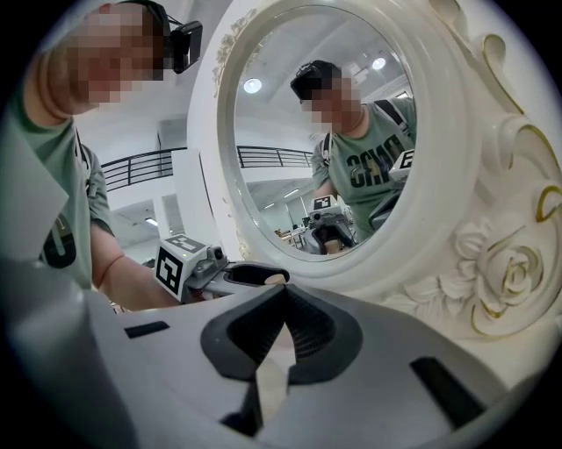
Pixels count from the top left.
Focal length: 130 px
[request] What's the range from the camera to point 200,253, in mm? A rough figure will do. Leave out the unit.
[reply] 179
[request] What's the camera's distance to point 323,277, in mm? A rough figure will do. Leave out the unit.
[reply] 175
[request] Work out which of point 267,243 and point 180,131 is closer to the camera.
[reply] point 267,243
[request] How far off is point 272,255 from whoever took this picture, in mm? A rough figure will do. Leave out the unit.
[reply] 297
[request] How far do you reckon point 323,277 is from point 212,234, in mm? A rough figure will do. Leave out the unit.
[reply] 1065
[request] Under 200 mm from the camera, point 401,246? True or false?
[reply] true
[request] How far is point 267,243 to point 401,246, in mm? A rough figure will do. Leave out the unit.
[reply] 279
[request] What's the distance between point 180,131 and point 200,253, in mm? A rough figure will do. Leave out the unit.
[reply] 4975
